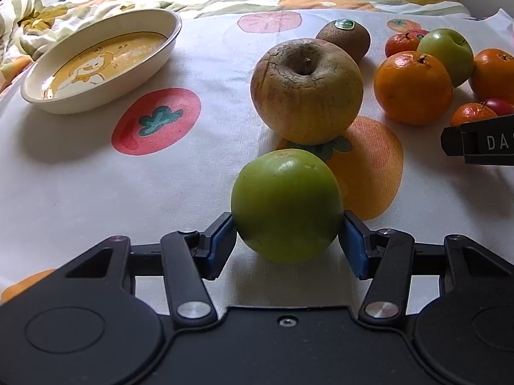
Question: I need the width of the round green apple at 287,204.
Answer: 4.5cm.

